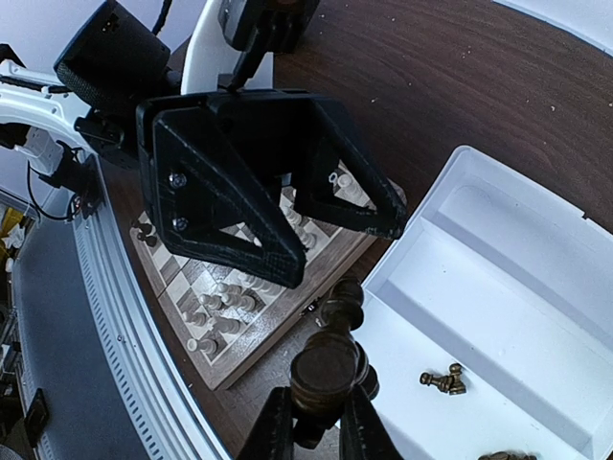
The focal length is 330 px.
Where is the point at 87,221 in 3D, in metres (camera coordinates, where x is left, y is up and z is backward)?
(0.463, 0.012, -0.563)

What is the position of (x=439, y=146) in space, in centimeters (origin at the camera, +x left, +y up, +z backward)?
(-13.9, 8.9, -32.9)

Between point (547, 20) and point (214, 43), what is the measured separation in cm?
49.4

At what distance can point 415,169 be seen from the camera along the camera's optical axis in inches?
13.06

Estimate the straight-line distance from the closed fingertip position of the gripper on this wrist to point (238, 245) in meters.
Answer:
0.06

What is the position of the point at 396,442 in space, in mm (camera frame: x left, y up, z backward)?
(-76, -192, -241)

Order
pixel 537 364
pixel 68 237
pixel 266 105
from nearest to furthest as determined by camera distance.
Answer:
pixel 266 105 < pixel 537 364 < pixel 68 237

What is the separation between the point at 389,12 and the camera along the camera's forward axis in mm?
439

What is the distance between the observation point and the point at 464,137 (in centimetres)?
32.1

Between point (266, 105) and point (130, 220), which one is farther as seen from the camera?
point (130, 220)

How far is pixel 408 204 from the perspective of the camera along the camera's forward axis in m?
0.32

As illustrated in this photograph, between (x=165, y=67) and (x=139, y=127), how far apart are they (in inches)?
2.84

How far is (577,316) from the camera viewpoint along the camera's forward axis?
214mm

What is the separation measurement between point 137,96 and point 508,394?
358mm

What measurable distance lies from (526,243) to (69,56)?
1.223 feet

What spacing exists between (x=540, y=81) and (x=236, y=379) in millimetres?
502

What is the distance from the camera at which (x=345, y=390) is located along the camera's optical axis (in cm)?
7.4

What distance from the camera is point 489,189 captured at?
287 mm

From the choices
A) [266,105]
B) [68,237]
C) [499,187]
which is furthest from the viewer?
[68,237]

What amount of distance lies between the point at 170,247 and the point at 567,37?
20.88 inches

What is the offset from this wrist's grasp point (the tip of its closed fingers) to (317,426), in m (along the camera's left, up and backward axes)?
(0.000, -0.004, 0.009)

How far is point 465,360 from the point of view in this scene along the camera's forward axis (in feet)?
0.81

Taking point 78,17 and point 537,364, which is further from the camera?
point 78,17

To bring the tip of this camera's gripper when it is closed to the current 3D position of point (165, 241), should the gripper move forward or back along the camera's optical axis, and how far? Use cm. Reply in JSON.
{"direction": "forward", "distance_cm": 4.9}

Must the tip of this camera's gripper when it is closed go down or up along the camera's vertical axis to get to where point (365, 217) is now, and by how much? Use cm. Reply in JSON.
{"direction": "up", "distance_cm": 5.9}

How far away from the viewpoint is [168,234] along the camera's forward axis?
13.7 centimetres

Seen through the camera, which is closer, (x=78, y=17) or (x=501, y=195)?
(x=501, y=195)
